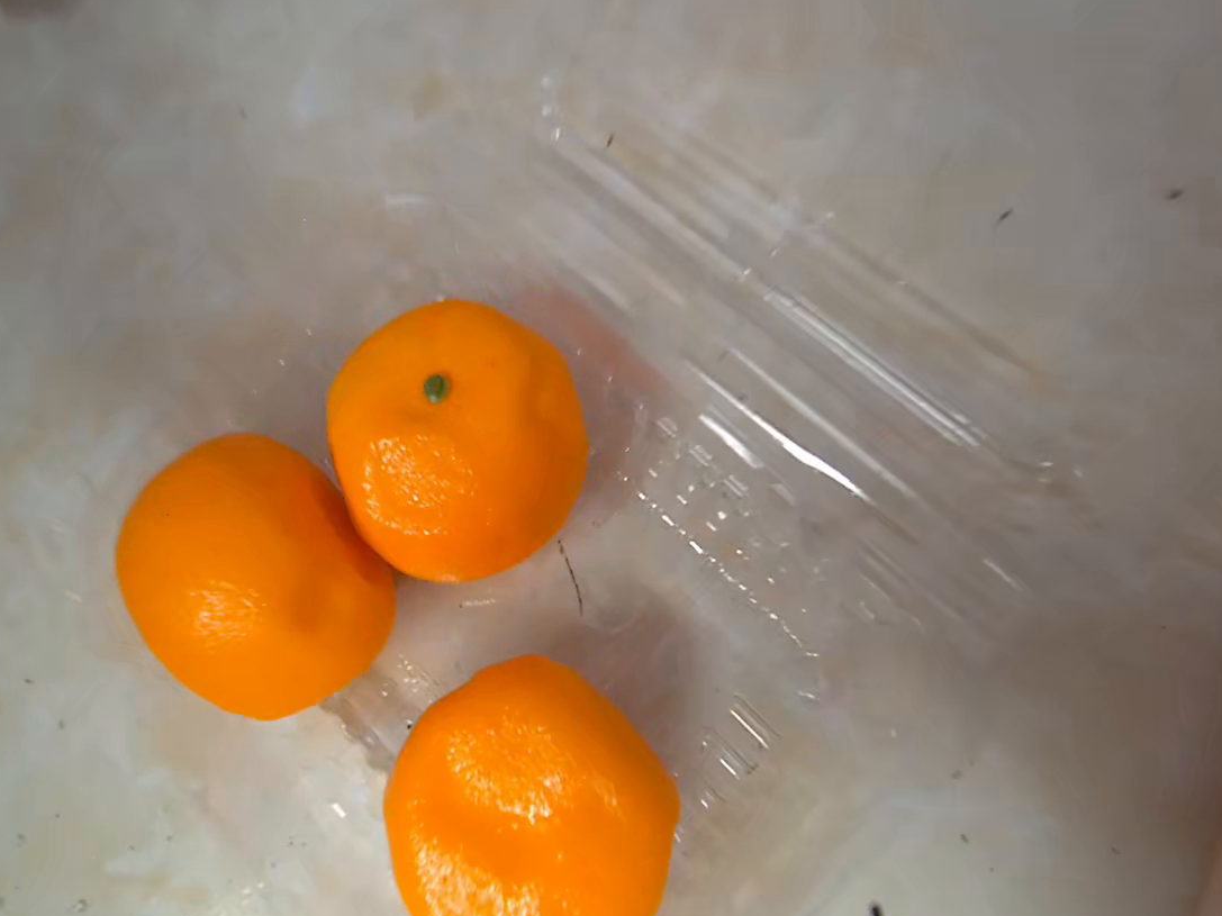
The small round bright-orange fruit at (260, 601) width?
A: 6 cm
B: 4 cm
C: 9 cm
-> A
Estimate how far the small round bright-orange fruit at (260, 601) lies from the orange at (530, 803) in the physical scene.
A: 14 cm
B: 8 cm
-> B
